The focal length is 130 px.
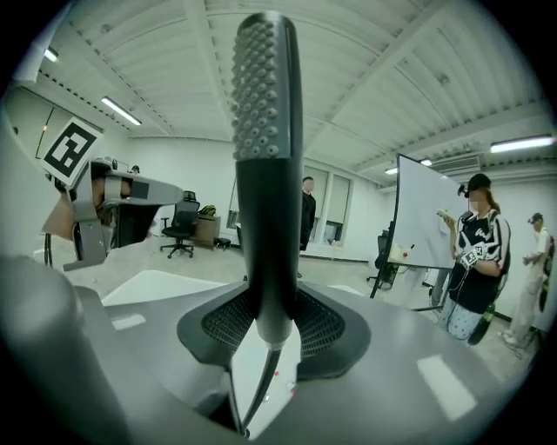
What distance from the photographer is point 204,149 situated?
2994 millimetres

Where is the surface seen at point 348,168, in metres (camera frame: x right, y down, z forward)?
(2.017, -1.394, 3.312)

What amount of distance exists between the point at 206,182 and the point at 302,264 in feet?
10.206

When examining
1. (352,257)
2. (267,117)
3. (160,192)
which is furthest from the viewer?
(352,257)

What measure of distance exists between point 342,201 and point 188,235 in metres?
3.916

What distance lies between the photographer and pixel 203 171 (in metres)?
3.035

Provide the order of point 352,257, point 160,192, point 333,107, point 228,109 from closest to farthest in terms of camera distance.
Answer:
point 160,192 → point 333,107 → point 228,109 → point 352,257

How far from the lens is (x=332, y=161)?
127.91 inches

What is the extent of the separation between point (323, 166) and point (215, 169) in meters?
2.921

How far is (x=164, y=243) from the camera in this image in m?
2.206

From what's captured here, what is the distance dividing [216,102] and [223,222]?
2.600 m

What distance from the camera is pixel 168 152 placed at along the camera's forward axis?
9.245 ft

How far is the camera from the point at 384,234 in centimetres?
230.8

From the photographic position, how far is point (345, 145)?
2.554m

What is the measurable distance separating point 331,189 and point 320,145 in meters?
1.235

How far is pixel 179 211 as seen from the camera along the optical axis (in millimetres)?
2172

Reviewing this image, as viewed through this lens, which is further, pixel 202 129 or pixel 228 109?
pixel 202 129

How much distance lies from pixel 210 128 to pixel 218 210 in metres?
2.107

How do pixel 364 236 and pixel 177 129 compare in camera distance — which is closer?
pixel 177 129

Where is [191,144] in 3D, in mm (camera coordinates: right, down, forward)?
(-2297, -1972, 2923)

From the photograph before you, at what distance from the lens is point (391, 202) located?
11.303 feet

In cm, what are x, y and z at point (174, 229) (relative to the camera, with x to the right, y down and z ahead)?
(-185.8, 20.9, 203.0)

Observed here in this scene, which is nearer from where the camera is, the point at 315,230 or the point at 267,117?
the point at 267,117
